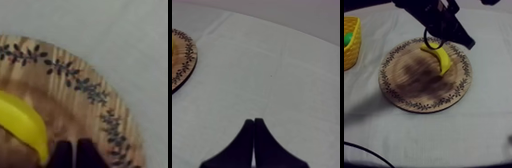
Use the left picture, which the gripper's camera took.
hey which is further back, the spot at column 40, row 132 or the spot at column 3, row 9
spot at column 3, row 9

how far away is the spot at column 16, row 100 from the camera in this shot
Use cm. No need to be exact.
32

If you measured straight from the spot at column 40, row 132 to the spot at column 3, row 9 with a ruler, what would you get, in cm? No need to be exact.
16

how about the spot at column 164, row 84, is it farther than 10 cm from the camera
yes

Next, the distance between the spot at column 47, row 137 and the spot at column 164, row 84. Use cm. No need to be exact.
14

Judging from the image, how far is the spot at column 17, row 165 from the spot at column 32, row 9, in cm? No need to be exact.
18

